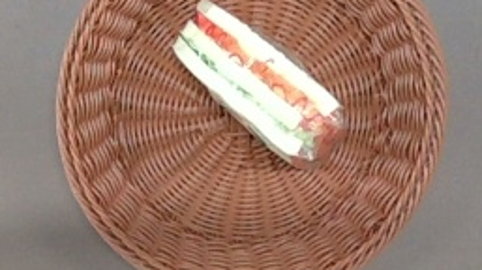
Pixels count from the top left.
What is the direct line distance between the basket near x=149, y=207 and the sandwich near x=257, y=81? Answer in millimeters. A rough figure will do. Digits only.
157
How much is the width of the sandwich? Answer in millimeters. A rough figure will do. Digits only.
52
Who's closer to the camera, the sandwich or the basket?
sandwich
